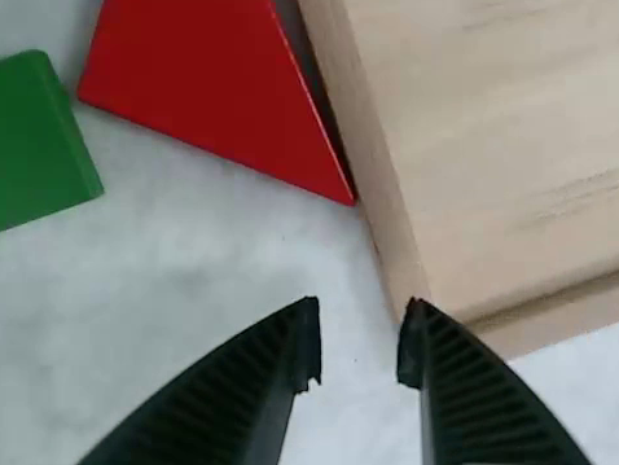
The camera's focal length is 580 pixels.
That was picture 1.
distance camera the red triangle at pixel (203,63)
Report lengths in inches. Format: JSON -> {"estimate_in": 5.4}
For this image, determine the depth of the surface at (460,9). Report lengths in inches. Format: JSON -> {"estimate_in": 5.6}
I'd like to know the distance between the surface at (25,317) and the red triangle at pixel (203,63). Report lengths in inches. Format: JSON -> {"estimate_in": 3.1}
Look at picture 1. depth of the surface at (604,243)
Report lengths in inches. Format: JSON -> {"estimate_in": 6.2}
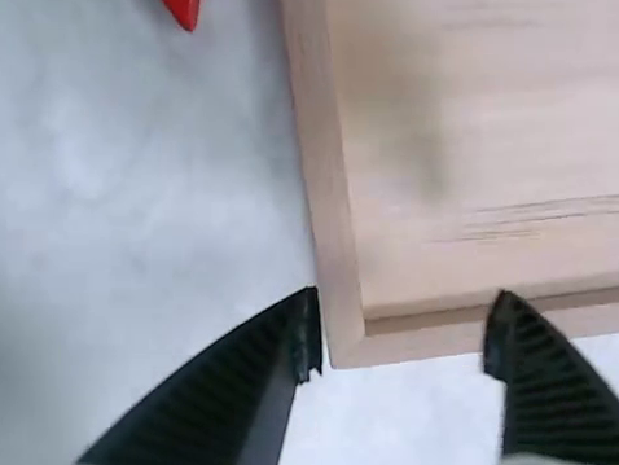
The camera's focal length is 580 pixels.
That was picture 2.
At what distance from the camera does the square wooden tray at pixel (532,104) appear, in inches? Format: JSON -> {"estimate_in": 5.5}
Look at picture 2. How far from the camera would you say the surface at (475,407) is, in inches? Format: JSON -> {"estimate_in": 6.6}
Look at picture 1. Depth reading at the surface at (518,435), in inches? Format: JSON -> {"estimate_in": 3.3}
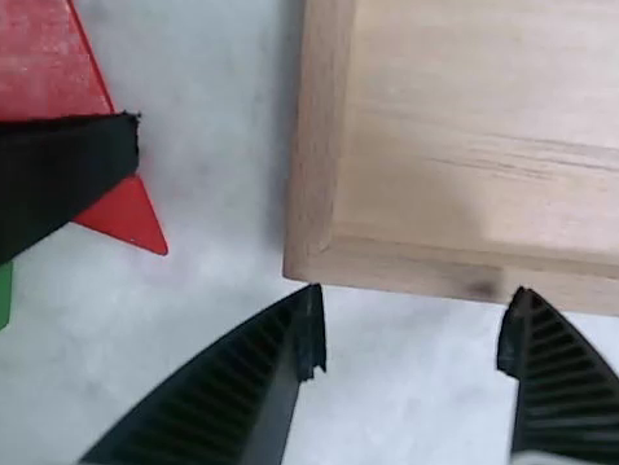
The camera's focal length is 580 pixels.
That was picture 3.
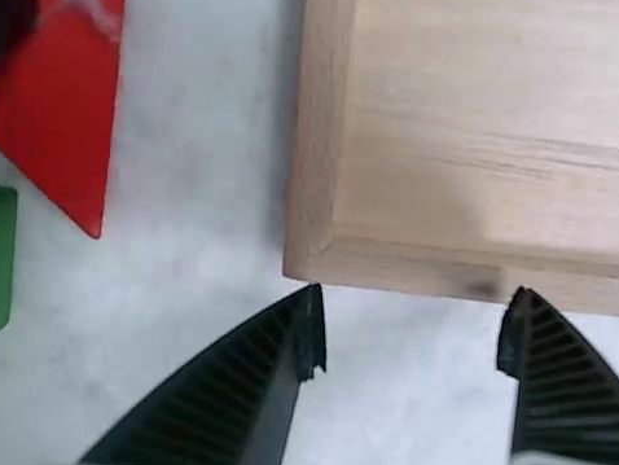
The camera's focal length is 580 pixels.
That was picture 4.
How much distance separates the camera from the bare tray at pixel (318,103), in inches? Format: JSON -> {"estimate_in": 4.8}
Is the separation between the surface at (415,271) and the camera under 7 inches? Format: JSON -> {"estimate": true}
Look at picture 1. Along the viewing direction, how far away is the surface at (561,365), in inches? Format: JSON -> {"estimate_in": 6.4}
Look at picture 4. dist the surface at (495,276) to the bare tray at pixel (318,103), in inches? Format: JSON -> {"estimate_in": 2.2}
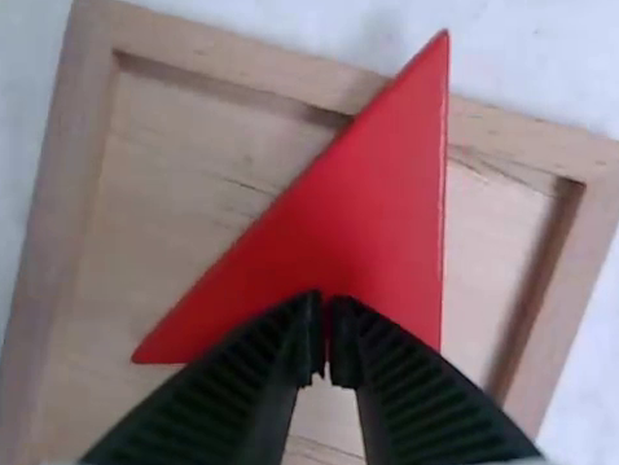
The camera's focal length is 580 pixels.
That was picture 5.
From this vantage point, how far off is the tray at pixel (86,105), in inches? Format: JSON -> {"estimate_in": 5.0}
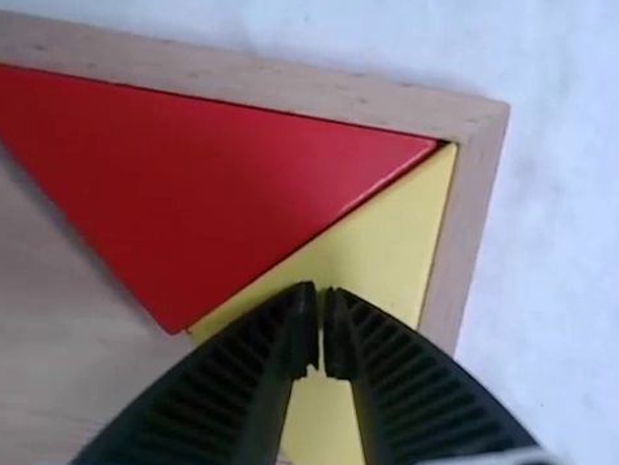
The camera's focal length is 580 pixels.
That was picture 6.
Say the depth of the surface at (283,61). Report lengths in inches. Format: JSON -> {"estimate_in": 4.7}
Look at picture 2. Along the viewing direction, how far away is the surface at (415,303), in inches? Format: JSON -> {"estimate_in": 6.2}
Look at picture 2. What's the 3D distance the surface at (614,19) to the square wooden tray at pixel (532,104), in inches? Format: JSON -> {"estimate_in": 1.0}
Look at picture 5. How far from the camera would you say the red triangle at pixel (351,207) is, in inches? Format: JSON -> {"estimate_in": 4.8}
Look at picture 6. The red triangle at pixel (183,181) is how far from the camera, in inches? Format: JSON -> {"estimate_in": 4.8}
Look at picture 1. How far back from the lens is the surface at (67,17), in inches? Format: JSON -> {"estimate_in": 5.4}
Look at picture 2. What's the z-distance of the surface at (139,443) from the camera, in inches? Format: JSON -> {"estimate_in": 3.4}
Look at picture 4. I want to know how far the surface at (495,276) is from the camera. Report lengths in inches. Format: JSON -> {"estimate_in": 5.2}
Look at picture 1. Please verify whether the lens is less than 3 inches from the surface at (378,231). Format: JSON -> {"estimate": false}
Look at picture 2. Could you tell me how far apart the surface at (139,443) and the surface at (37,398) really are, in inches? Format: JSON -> {"estimate_in": 3.6}
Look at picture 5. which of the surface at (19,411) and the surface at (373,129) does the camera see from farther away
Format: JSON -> {"estimate": "surface at (19,411)"}
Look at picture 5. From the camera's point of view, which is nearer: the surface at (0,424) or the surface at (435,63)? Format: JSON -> {"estimate": "surface at (435,63)"}
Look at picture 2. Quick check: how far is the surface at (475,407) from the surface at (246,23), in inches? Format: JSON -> {"estimate_in": 4.8}
